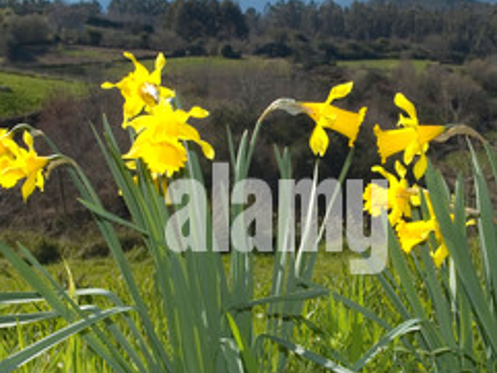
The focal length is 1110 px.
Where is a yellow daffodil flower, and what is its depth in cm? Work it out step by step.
Position in the image: (407, 137)
Edges: (399, 93), (415, 176)
Size in pixels = √((415 - 399)² + (176 - 93)²) = 85 px
Real size ≈ 7.2 cm
Distance from the camera = focal length × real size / size in pixels = 1110 × 7.2 / 85 = 94.0 cm
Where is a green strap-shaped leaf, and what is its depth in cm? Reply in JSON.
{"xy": [34, 351], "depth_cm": 86.5}
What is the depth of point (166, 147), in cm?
84.7
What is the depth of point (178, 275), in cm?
87.8
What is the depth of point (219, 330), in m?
0.90
